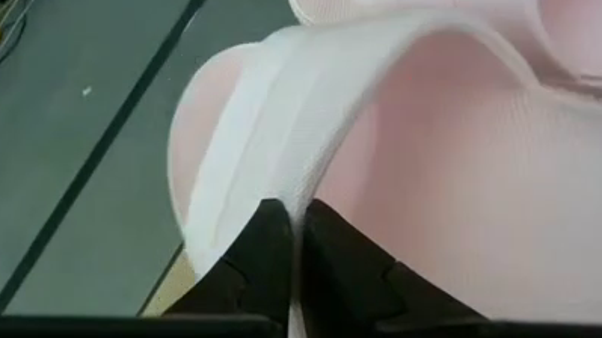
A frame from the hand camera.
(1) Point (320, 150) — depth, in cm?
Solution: The depth is 10.5 cm.
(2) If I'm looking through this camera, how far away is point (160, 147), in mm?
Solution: About 1605 mm from the camera.
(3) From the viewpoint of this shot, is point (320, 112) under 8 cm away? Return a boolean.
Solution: false
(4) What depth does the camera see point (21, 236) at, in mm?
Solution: Maybe 1701 mm.
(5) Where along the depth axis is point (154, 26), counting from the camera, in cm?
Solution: 187.0 cm or so.
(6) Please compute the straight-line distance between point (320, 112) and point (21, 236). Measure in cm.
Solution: approx 191.0 cm
